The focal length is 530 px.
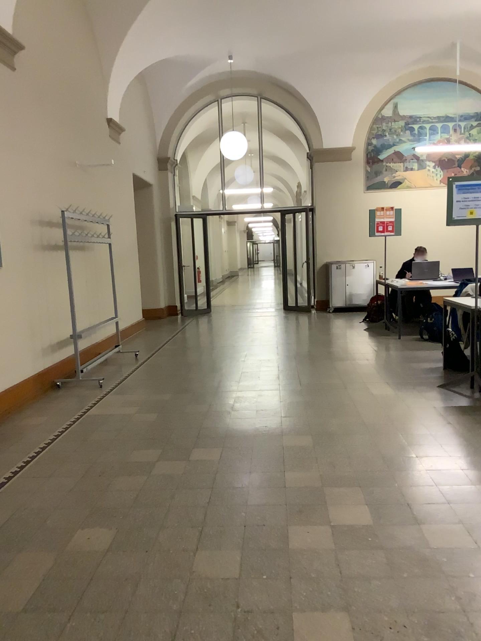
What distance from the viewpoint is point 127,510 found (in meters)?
2.68

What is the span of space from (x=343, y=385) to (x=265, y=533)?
8.44 ft

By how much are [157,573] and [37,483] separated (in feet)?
4.03

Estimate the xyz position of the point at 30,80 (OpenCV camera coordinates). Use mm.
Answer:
(-1960, -2185, 4977)

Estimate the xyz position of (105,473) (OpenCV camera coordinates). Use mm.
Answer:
(-795, 946, 3148)

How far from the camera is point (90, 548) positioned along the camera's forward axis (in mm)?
2348

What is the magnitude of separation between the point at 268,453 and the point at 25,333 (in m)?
2.68

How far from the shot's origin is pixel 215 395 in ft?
15.4

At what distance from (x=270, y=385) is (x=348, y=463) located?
1.82 meters

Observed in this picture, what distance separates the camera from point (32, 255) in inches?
195

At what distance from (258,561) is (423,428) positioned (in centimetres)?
191

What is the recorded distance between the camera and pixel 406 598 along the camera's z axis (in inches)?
76.2

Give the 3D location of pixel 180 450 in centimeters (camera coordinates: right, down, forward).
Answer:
(-39, 90, 347)

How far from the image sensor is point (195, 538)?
240 cm

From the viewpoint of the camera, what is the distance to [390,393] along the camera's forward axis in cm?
453

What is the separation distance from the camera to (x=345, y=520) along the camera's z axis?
8.18 feet

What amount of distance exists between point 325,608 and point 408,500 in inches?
36.9

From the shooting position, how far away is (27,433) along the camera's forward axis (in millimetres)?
3947
